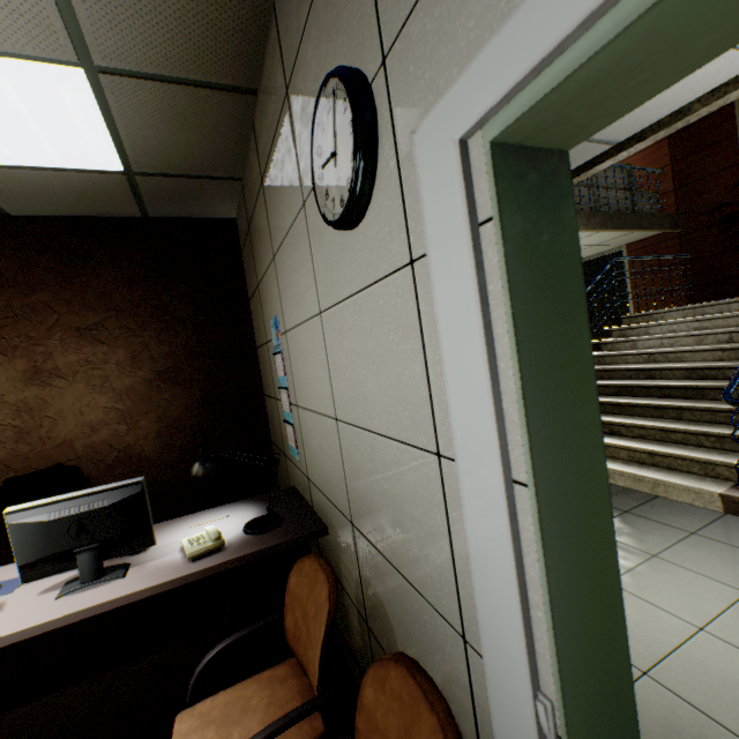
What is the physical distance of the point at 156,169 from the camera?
2.70 meters

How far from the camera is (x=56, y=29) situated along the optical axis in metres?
1.57

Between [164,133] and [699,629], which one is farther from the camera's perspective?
[164,133]

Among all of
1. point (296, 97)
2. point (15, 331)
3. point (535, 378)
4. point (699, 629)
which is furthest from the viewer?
point (15, 331)

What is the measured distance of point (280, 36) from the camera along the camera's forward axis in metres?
1.59

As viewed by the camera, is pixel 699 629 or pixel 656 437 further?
pixel 656 437

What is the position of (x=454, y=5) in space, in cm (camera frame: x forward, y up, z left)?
(67, 66, -15)

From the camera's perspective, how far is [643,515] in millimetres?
3203

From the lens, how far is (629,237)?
7438 mm

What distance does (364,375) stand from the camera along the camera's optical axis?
1309 millimetres

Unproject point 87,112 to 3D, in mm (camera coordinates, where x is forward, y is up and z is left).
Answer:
(2061, 1433, 1574)

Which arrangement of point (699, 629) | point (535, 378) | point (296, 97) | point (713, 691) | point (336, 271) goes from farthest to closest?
point (699, 629) → point (713, 691) → point (296, 97) → point (336, 271) → point (535, 378)

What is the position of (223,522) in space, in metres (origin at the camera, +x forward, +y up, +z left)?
(2.18, -0.90, 0.86)

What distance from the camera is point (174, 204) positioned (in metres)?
3.28

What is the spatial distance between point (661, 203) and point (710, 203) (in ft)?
2.74

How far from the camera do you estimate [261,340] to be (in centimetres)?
343

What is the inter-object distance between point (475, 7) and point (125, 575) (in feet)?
7.60

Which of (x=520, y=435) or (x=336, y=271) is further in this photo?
(x=336, y=271)

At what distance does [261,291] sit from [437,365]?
96.9 inches

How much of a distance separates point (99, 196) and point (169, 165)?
771 millimetres

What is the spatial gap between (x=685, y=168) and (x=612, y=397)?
5428 millimetres

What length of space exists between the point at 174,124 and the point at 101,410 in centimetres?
242

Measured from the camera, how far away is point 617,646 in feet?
2.45
